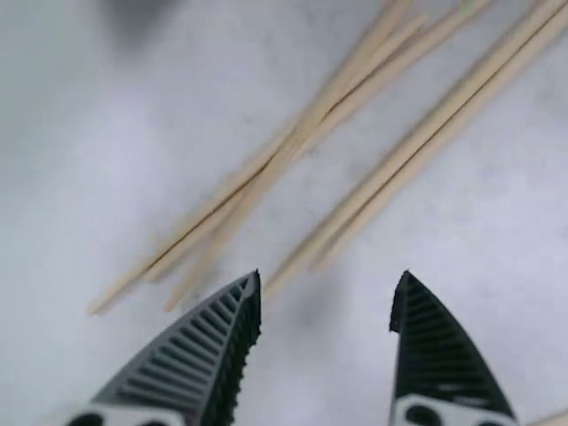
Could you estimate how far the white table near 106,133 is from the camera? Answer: roughly 172 millimetres
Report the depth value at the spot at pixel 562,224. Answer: roughly 146 millimetres
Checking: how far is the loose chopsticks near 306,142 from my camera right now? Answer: roughly 155 millimetres
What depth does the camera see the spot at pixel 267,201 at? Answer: roughly 166 millimetres
